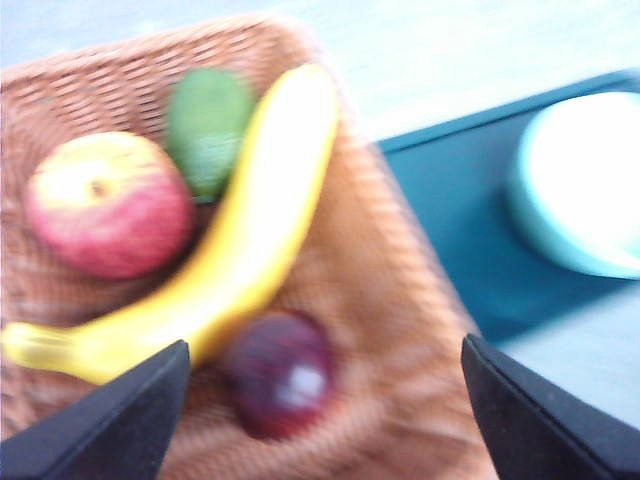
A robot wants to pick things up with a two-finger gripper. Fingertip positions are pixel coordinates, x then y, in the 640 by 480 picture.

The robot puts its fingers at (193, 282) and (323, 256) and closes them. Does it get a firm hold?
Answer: No

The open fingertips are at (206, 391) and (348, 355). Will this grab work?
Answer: Yes

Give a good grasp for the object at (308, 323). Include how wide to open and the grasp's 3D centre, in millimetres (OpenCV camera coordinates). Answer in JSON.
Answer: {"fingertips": [[196, 373], [360, 381]], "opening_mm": 79, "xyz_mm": [-23, 66, 219]}

